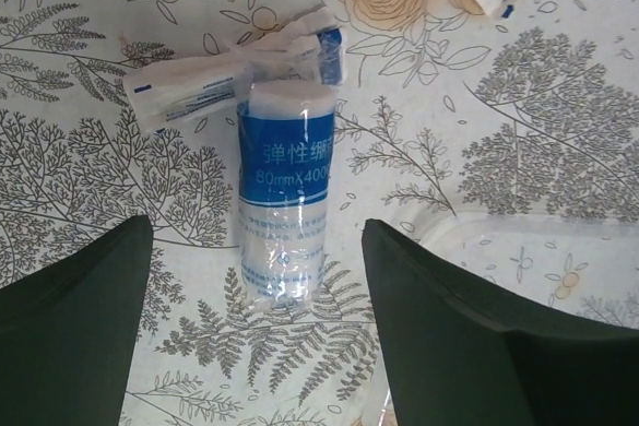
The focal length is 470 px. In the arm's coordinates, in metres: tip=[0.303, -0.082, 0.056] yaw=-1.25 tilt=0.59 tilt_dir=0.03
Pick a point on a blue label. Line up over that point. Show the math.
Blue label: at (287, 146)
Going straight down, the gripper lands at: (246, 199)
Gap right in the picture ≈ 0.012 m
Gap up in the picture ≈ 0.021 m
Picture right, in the arm's axes = (cos(yaw), sin(yaw)) = (cos(-1.25), sin(-1.25)) = (0.315, -0.949)
Picture up, in the arm's axes = (-sin(yaw), cos(yaw)) = (0.949, 0.315)
Move = gap right * picture right + gap up * picture up = 0.012 * (0.315, -0.949) + 0.021 * (0.949, 0.315) = (0.024, -0.005) m
Goal = tip + move = (0.303, -0.082) + (0.024, -0.005) = (0.327, -0.087) m
Length of the move = sqrt(0.024^2 + (-0.005)^2) = 0.025 m
Lined up to begin with (within 0.02 m)? 0.025 >= 0.02, so no
